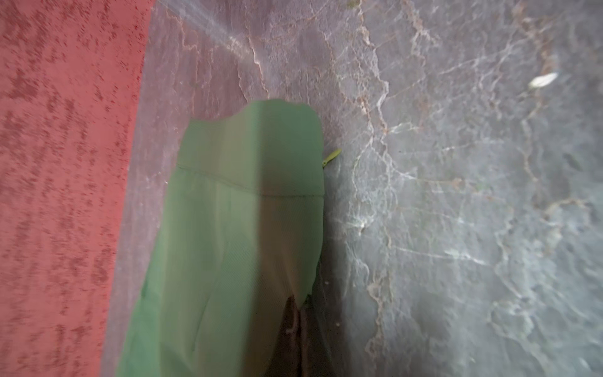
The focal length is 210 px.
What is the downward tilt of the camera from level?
54 degrees
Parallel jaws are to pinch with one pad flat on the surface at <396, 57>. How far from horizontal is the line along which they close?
90 degrees
